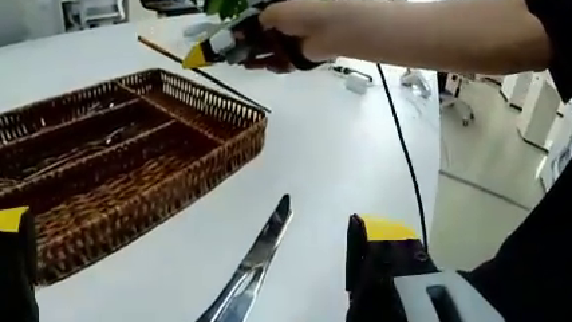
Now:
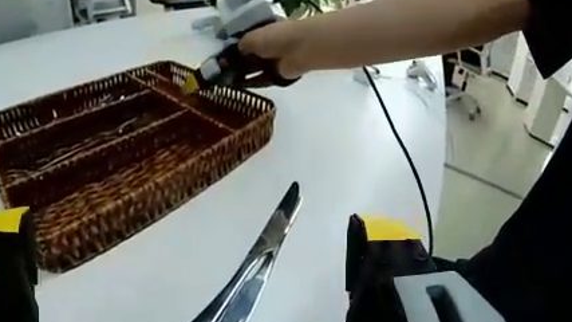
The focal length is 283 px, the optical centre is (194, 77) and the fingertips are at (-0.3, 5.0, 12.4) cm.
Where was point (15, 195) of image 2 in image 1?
[0, 205]
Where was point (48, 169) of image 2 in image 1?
[34, 180]
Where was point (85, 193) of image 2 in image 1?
[71, 205]
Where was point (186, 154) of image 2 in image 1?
[174, 166]
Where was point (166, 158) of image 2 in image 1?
[154, 170]
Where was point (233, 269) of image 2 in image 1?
[221, 285]
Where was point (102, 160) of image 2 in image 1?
[89, 171]
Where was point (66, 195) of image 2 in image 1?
[52, 206]
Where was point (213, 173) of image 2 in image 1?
[202, 185]
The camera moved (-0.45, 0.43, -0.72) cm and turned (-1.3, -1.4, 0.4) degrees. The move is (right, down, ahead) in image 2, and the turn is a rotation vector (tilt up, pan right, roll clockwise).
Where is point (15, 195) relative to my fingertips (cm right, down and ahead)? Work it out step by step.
Match in image 1: (0, 205)
Lens distortion: too large to triangulate
Depth by eye ≈ 22.1 cm
Right of the camera ≈ -17.7 cm
Down from the camera ≈ 11.6 cm
From the fingertips = (right, down, depth) - fingertips = (-17.7, 11.6, 22.1) - (-0.3, 5.0, 12.4) = (-17.4, 6.6, 9.7) cm
Between the fingers? no
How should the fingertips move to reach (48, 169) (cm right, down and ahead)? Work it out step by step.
Match in image 1: (34, 180)
Lens distortion: too large to triangulate
Depth by eye ≈ 25.1 cm
Right of the camera ≈ -14.9 cm
Down from the camera ≈ 9.4 cm
From the fingertips = (right, down, depth) - fingertips = (-14.9, 9.4, 25.1) - (-0.3, 5.0, 12.4) = (-14.6, 4.4, 12.7) cm
Between the fingers? no
